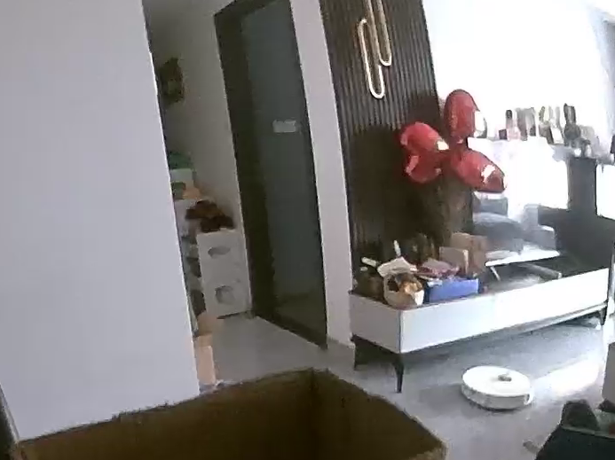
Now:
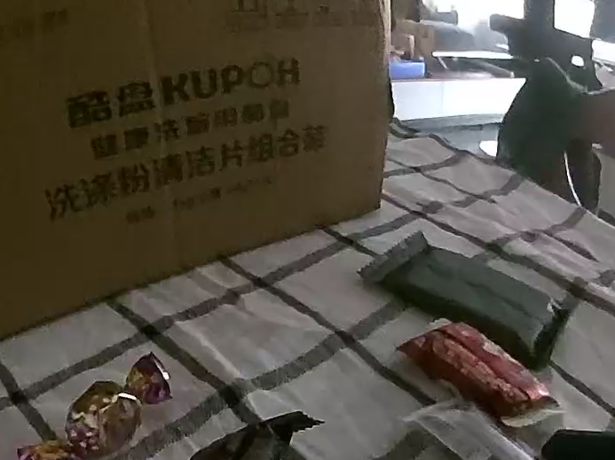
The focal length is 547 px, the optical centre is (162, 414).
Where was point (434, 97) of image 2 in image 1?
[486, 311]
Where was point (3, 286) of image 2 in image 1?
out of view
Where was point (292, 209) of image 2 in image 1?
out of view
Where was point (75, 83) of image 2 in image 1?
out of view
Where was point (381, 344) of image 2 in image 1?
out of view
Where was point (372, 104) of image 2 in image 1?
out of view
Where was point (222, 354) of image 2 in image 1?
out of view
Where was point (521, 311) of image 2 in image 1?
out of view
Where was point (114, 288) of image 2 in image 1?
out of view
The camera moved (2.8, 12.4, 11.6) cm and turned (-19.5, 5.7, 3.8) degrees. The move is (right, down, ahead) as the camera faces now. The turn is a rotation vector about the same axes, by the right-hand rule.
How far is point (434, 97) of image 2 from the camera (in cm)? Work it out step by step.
Same point in image 1: (486, 311)
Lens distortion: too large to triangulate
Depth: about 195.9 cm
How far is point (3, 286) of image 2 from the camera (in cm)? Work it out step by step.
Same point in image 1: out of view, so can't triangulate
Depth: about 20.9 cm
